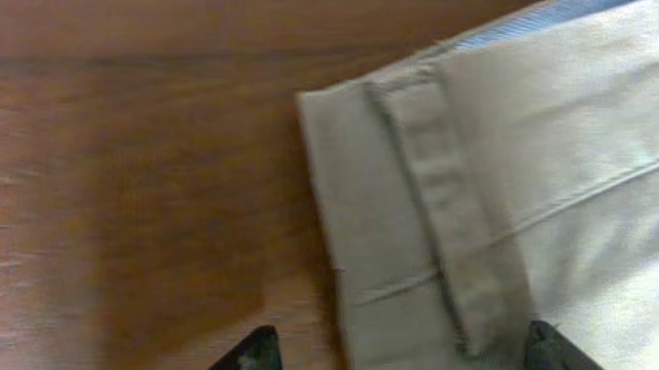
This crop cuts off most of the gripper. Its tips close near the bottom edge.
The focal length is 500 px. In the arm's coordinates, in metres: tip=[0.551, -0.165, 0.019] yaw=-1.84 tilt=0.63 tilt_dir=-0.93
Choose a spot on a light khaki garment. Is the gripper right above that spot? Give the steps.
Light khaki garment: at (615, 174)
Where the gripper would land: (389, 358)
Gap right in the image ~ 0.044 m
Gap up in the image ~ 0.037 m
Image right, in the arm's axes = (cos(yaw), sin(yaw)) = (cos(-1.84), sin(-1.84)) = (-0.266, -0.964)
Image up, in the arm's axes = (-sin(yaw), cos(yaw)) = (0.964, -0.266)
Move = gap right * image right + gap up * image up = 0.044 * (-0.266, -0.964) + 0.037 * (0.964, -0.266) = (0.024, -0.052) m
Goal = tip + move = (0.551, -0.165) + (0.024, -0.052) = (0.575, -0.217) m
Distance to move = sqrt(0.024**2 + (-0.052)**2) = 0.057 m
Lined up (within 0.02 m)? 0.057 >= 0.02, so no
